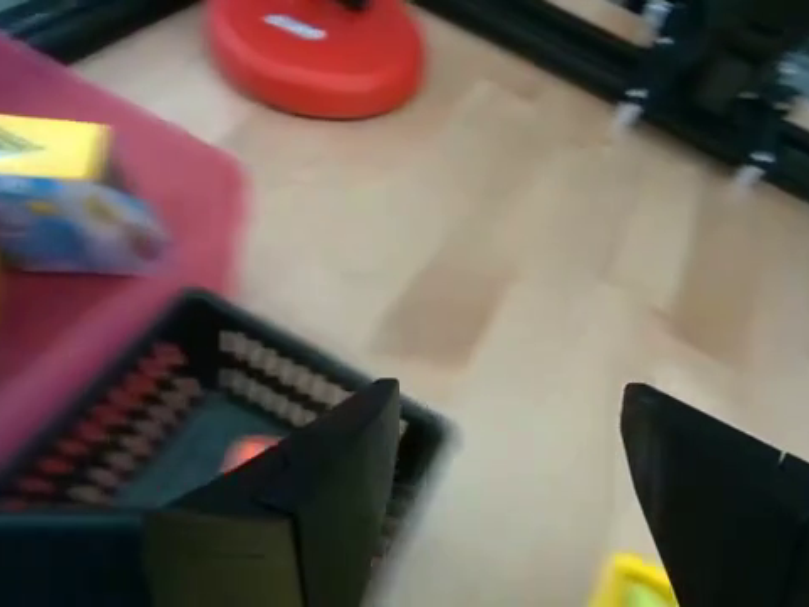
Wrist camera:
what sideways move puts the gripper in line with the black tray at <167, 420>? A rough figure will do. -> Left 125 millimetres
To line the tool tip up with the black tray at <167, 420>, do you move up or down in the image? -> Down
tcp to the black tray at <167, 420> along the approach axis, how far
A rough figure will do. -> 89 millimetres
